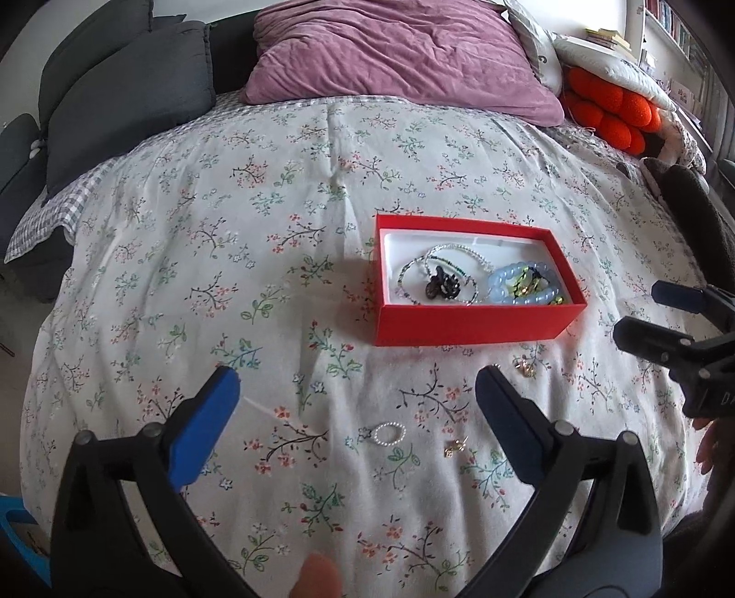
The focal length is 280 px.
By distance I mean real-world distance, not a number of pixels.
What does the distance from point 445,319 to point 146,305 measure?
292 mm

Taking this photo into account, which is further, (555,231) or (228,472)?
(555,231)

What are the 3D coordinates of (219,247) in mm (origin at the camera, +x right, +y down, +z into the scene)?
(-146, -45, 277)

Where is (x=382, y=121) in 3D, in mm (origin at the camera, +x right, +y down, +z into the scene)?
(42, -263, 388)

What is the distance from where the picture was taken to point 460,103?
0.515m

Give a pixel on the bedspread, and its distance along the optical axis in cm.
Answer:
[230, 276], 25.7 cm

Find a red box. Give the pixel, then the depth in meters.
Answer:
(469, 322), 0.192 meters

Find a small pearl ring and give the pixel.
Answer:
[387,434]

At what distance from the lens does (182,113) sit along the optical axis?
1.680 feet

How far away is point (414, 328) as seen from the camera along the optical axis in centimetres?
19.7

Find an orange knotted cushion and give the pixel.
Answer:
(611, 111)

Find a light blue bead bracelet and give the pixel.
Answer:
(524, 285)

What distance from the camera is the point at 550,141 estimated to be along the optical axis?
1.324ft

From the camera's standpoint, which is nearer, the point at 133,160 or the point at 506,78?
the point at 133,160

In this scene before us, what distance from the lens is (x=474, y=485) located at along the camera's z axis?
0.151 m

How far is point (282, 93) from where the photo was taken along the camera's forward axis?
19.36 inches

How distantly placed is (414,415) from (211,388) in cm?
14.8

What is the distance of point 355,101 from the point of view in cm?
44.3

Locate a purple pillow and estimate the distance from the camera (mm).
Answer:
(395, 55), 469 mm

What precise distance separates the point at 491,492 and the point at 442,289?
15.8 cm

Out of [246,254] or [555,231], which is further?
[555,231]

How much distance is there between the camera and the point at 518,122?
0.471 meters

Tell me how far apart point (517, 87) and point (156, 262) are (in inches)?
33.24
